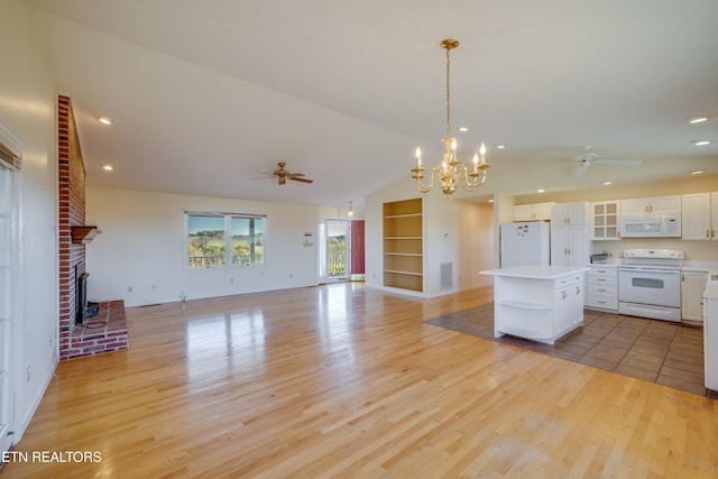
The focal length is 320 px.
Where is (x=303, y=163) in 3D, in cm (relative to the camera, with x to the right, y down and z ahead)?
(-110, -151, 628)

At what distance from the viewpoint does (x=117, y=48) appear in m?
3.03

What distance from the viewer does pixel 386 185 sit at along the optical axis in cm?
851

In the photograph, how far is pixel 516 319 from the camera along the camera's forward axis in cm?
435

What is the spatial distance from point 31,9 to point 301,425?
3.84 metres

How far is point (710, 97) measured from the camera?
2863 mm

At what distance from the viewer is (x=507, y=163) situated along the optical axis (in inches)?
261

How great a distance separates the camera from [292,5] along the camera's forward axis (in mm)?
2168

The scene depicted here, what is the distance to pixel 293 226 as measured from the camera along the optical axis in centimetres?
911

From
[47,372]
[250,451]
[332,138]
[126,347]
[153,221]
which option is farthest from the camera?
[153,221]

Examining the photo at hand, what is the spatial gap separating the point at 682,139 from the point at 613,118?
1309 millimetres

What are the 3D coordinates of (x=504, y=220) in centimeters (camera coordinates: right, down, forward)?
(329, -43, 716)

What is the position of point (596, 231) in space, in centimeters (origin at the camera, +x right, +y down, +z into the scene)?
(463, -15, 618)

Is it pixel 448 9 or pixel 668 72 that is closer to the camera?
pixel 448 9

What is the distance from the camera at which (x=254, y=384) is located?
3.04m

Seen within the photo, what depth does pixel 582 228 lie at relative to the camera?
6172mm

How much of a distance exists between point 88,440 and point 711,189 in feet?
28.0

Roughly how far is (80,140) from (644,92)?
277 inches

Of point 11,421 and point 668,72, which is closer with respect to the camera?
point 11,421

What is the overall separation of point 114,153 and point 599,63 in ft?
20.9

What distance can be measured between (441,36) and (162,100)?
341cm

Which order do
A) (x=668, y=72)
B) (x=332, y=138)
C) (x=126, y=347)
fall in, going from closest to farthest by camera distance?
(x=668, y=72) → (x=126, y=347) → (x=332, y=138)
